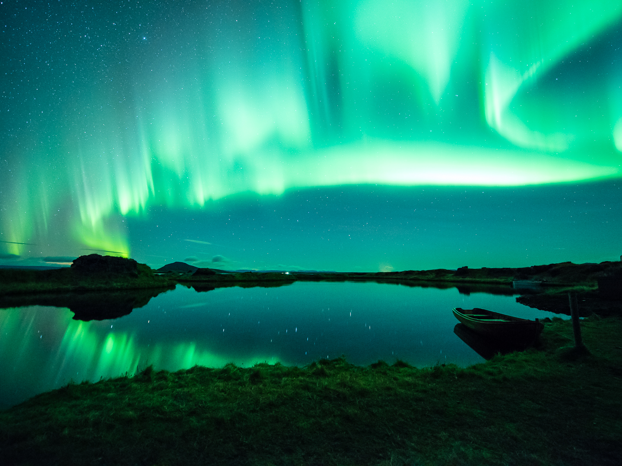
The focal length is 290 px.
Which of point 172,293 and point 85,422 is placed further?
point 172,293

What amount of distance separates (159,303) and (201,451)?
4865 cm

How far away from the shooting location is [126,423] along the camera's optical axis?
304 inches

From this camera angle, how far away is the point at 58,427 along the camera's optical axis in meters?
7.37

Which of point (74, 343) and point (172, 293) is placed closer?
point (74, 343)

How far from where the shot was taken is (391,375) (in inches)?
469

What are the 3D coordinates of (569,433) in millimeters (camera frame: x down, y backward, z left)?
(4825, -6937, -6146)

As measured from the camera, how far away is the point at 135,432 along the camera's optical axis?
23.4ft

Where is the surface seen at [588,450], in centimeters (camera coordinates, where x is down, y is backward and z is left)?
(467, -622, -593)

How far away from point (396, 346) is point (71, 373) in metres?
18.6

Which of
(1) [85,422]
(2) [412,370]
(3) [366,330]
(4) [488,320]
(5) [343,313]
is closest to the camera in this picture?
(1) [85,422]

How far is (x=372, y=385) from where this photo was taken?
10565 mm

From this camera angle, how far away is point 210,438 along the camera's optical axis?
22.8 feet

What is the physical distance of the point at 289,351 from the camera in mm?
18742

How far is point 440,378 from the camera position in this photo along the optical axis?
11.4m

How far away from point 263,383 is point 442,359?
1108 centimetres

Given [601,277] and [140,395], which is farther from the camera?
[601,277]

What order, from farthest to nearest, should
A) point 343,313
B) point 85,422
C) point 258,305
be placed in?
point 258,305
point 343,313
point 85,422

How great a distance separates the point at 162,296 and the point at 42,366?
164 ft

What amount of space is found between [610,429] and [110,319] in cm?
3848

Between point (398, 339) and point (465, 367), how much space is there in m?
8.01

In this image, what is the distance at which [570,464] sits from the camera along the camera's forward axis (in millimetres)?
5649

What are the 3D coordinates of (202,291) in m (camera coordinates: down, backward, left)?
(16.02, -78.48, 29.10)
